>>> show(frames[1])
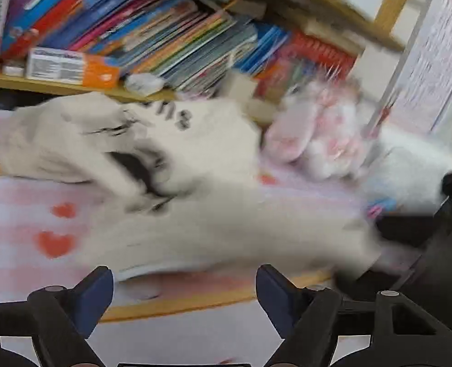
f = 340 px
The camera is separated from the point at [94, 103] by 0.363 meters.
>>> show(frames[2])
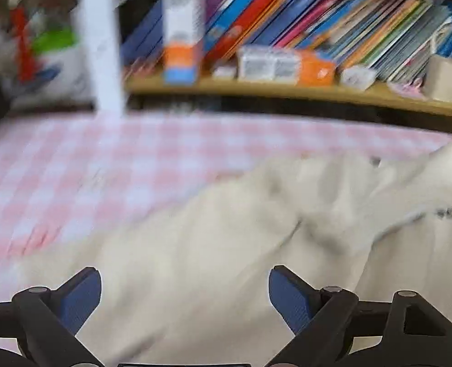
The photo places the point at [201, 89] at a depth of 0.471 meters.
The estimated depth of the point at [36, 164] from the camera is 0.357 meters.
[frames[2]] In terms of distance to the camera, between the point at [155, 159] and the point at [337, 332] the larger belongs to the point at [155, 159].
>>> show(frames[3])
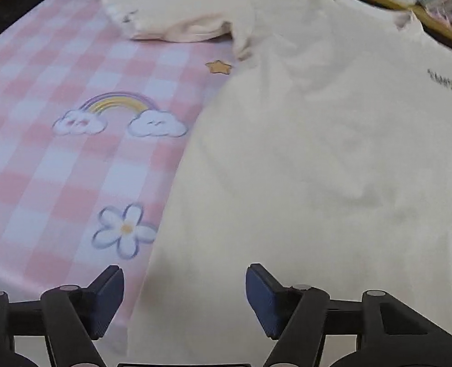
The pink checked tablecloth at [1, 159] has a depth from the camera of 0.210 meters.
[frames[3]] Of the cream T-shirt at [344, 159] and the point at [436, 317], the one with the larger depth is the cream T-shirt at [344, 159].
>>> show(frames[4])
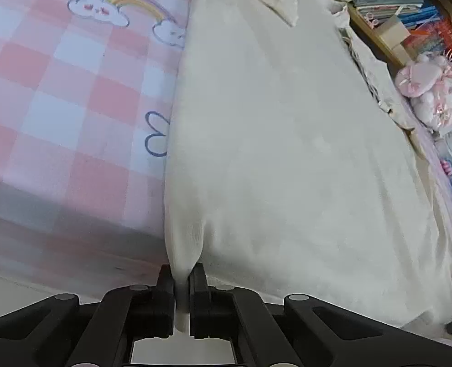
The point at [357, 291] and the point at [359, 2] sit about 0.727 meters from each other.
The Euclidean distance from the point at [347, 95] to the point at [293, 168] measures 0.221 meters.
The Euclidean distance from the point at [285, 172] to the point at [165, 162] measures 0.089 meters.
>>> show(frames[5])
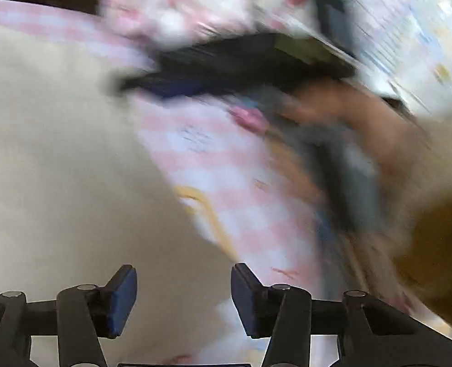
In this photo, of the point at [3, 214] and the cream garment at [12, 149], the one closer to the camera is the point at [3, 214].
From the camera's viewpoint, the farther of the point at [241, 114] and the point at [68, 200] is the point at [241, 114].
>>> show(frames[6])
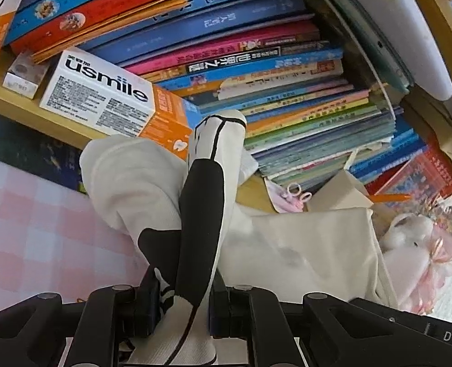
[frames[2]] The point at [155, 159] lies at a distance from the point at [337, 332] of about 0.323 meters.
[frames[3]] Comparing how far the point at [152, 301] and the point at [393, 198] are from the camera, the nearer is the point at [152, 301].
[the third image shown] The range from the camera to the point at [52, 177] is 0.210 meters.
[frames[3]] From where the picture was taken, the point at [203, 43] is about 0.343 meters away.
